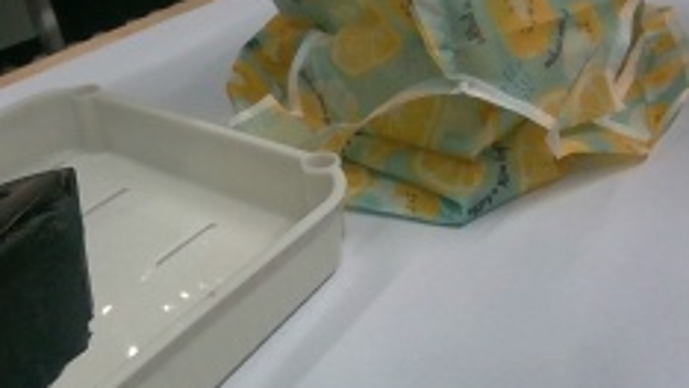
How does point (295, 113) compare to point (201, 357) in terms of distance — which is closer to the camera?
point (201, 357)

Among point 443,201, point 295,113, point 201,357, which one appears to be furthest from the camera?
point 295,113

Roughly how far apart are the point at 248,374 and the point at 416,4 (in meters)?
0.153

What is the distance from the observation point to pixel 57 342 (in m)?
0.080

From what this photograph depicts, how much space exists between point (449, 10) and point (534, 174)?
94 millimetres

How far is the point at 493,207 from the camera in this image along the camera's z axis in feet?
0.971

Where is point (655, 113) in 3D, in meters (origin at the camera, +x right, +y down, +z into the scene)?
(0.151, -0.039, 0.308)

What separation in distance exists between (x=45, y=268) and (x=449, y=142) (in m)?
0.227

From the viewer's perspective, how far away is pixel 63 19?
73.33 inches

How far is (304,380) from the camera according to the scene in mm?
224

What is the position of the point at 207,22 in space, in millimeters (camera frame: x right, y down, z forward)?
(-122, -154, 564)

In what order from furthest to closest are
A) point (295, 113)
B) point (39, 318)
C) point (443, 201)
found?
1. point (295, 113)
2. point (443, 201)
3. point (39, 318)

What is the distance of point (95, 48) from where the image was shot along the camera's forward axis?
1.792ft

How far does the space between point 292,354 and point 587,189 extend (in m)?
0.164

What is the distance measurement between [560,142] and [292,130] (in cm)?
13.3

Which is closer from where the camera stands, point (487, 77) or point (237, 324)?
point (237, 324)

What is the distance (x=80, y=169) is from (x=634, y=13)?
11.48 inches

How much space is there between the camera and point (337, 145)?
0.321m

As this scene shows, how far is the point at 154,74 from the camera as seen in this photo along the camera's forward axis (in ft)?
1.536

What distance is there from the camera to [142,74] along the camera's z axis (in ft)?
1.543

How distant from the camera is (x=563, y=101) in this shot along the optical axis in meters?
0.271

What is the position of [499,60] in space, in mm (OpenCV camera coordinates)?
(62, -54, 254)

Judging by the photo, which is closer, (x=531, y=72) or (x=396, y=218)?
(x=531, y=72)
